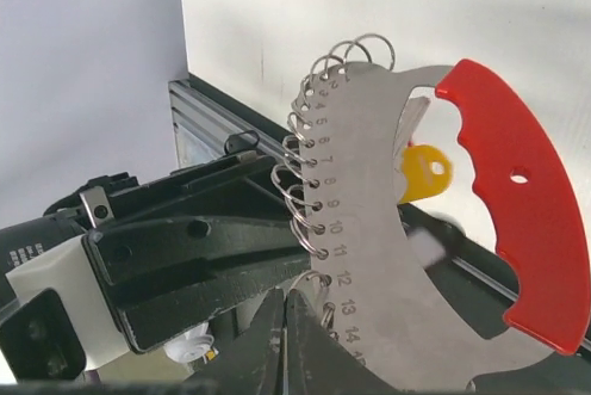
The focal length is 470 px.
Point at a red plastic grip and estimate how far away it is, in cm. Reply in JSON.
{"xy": [535, 214], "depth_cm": 16.6}
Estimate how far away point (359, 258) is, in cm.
16.6
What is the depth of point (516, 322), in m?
0.160
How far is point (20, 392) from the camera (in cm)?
3.3
